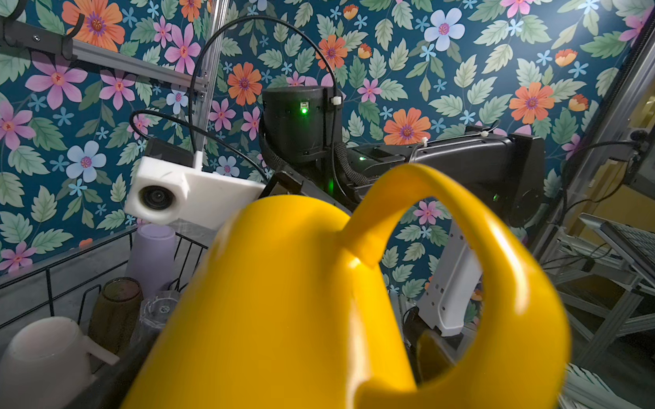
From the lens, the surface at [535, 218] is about 761 millimetres away.
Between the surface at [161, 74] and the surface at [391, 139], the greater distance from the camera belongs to the surface at [391, 139].
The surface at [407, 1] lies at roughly 682 millimetres from the camera.
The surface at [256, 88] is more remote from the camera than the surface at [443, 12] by 115 millimetres.
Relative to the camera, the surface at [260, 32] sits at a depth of 755 millimetres.
